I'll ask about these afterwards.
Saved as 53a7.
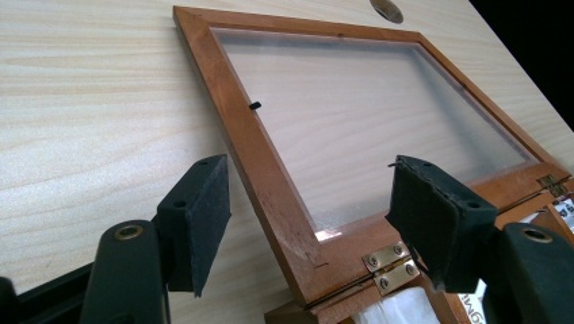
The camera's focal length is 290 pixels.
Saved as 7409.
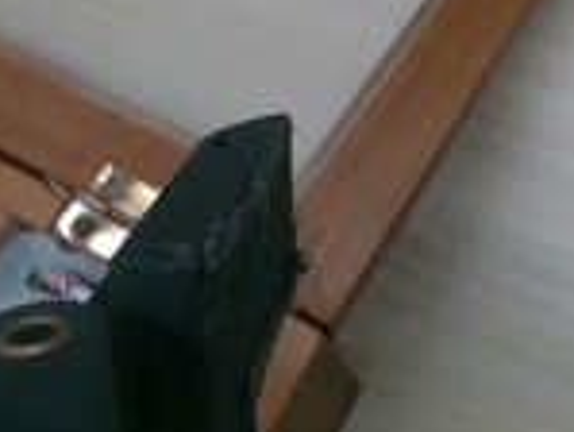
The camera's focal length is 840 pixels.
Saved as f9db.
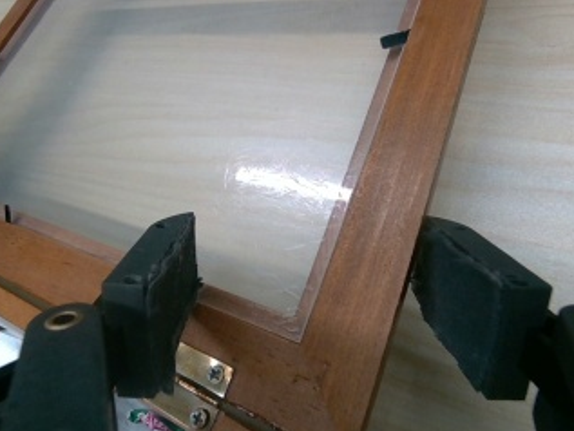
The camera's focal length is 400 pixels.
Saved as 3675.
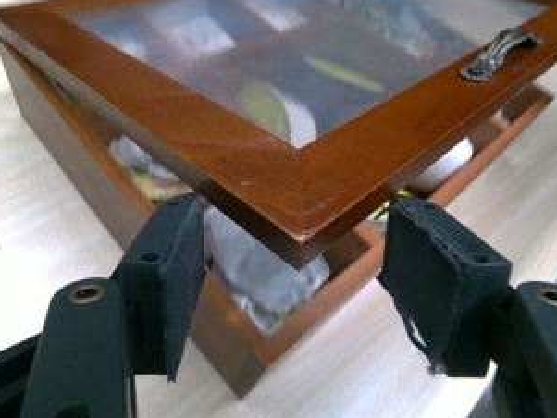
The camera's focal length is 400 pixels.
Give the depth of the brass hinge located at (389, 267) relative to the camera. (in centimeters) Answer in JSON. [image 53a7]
{"value_cm": 12.1}

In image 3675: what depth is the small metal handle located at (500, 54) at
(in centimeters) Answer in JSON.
{"value_cm": 16.6}

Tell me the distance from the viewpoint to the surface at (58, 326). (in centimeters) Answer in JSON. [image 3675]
{"value_cm": 6.0}

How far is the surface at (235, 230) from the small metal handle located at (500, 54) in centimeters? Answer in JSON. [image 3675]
{"value_cm": 12.9}

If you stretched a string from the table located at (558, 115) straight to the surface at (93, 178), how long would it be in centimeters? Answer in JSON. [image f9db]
{"value_cm": 21.2}

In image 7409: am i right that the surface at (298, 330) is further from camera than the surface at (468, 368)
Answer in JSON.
{"value": false}

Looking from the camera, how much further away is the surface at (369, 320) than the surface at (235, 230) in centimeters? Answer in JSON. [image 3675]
{"value_cm": 3.2}

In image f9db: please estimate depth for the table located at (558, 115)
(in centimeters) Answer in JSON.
{"value_cm": 13.9}

